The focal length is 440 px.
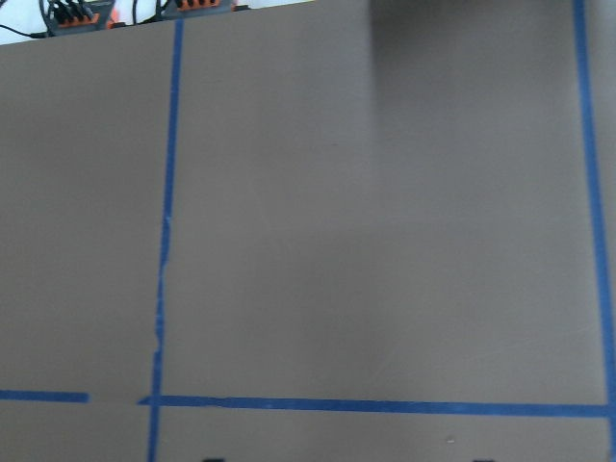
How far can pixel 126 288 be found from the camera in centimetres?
45.1

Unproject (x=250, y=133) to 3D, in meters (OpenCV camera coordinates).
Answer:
(-0.060, -0.098, 0.455)

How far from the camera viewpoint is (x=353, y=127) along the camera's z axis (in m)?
0.437

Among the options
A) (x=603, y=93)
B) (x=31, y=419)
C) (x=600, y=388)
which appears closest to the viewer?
(x=600, y=388)

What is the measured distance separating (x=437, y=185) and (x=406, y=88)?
0.334 feet

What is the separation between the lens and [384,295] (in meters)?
0.406

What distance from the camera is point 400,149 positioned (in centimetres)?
42.5

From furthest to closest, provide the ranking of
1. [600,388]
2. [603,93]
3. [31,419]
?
[31,419]
[603,93]
[600,388]

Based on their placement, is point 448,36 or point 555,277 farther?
point 448,36

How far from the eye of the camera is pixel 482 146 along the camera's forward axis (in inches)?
16.21

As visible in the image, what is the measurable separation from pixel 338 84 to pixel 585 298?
298mm

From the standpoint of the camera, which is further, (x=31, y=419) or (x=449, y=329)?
(x=31, y=419)

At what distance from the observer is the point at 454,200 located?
409mm

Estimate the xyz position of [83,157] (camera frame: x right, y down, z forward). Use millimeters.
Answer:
(-246, -79, 485)

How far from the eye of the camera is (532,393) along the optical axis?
14.64 inches

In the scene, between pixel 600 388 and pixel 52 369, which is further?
pixel 52 369

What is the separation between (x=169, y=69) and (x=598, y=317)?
0.478 m

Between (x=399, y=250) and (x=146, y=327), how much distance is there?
258mm

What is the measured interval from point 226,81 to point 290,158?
0.113 meters

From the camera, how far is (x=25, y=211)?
19.13 inches

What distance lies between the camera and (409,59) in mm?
438

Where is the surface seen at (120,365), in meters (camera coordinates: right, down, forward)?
(-0.186, 0.134, 0.438)

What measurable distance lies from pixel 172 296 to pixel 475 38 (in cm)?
38.9
